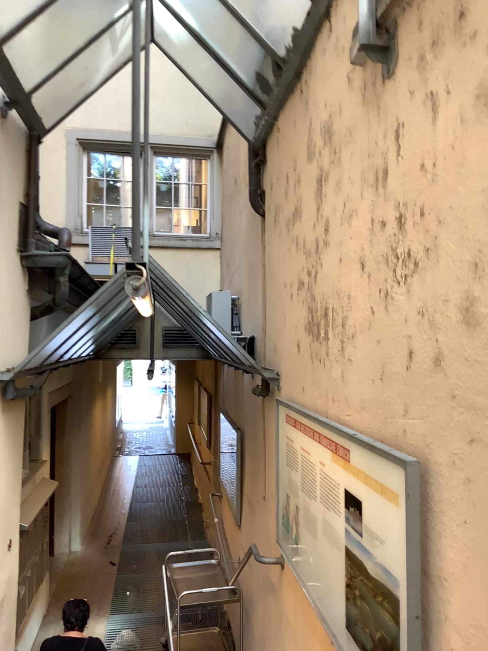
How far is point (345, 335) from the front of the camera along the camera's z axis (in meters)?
2.25

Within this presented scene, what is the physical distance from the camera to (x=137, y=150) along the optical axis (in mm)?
1624

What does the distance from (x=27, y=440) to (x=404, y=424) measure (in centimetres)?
313

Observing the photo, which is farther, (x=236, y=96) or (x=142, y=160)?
(x=236, y=96)

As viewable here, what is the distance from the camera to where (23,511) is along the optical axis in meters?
3.85

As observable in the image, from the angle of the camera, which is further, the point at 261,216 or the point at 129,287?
the point at 261,216

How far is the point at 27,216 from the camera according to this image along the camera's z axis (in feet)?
12.4

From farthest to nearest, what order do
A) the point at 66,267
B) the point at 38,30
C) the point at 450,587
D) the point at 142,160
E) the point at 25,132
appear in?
the point at 66,267 > the point at 25,132 > the point at 38,30 > the point at 142,160 > the point at 450,587

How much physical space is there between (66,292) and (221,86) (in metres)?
1.83

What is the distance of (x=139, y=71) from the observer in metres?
1.68

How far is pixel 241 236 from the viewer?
4.86 meters

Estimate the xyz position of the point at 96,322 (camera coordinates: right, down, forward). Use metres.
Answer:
(-1.25, -0.01, 4.56)

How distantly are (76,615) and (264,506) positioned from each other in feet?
4.83

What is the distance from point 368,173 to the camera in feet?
6.56

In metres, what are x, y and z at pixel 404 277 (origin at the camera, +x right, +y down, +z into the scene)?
(0.50, -0.15, 1.71)

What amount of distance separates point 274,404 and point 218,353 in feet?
2.05

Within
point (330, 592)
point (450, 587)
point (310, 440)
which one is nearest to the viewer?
point (450, 587)

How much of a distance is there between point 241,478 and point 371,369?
3.19 m

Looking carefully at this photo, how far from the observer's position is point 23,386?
12.5 ft

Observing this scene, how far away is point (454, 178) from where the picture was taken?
141 centimetres

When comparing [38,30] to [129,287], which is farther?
[38,30]

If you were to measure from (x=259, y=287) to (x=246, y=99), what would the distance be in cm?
146

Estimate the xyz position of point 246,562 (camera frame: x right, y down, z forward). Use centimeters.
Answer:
(1, 197, 450)
